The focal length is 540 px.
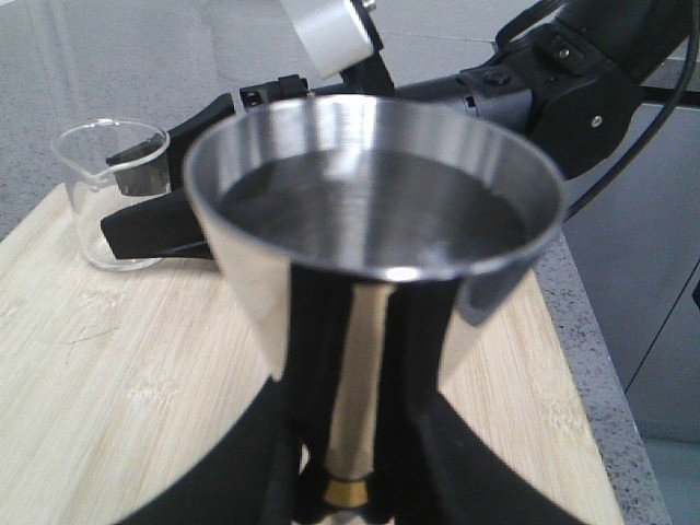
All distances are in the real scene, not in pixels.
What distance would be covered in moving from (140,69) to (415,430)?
0.551 m

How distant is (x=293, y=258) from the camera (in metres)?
0.064

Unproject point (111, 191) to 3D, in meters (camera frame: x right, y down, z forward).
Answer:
(-0.107, -0.022, 0.243)

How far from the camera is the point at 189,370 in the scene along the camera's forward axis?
8.74 inches

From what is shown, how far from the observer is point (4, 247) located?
10.95 inches

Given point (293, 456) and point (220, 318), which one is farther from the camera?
point (220, 318)

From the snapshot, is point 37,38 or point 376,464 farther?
point 37,38

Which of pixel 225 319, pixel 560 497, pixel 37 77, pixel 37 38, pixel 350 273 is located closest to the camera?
pixel 350 273

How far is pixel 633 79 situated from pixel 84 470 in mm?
292

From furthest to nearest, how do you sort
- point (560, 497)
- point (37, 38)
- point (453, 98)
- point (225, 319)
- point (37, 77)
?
point (37, 38) > point (37, 77) > point (453, 98) > point (225, 319) > point (560, 497)

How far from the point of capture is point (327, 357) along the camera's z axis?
0.237 feet

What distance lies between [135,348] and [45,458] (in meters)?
0.053

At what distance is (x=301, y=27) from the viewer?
0.212m

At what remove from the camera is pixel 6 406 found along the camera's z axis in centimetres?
20.3

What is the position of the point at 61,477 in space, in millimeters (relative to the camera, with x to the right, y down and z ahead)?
(-97, 79, 182)

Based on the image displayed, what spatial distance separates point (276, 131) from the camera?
101mm

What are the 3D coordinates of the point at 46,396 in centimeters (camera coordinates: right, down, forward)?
(-11.6, 6.0, 20.8)

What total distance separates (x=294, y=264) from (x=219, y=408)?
0.533 ft

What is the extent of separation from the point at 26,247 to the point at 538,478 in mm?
261

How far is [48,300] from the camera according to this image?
0.250m

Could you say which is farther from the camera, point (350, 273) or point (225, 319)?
point (225, 319)

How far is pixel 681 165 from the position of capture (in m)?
0.778

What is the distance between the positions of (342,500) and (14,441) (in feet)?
0.523
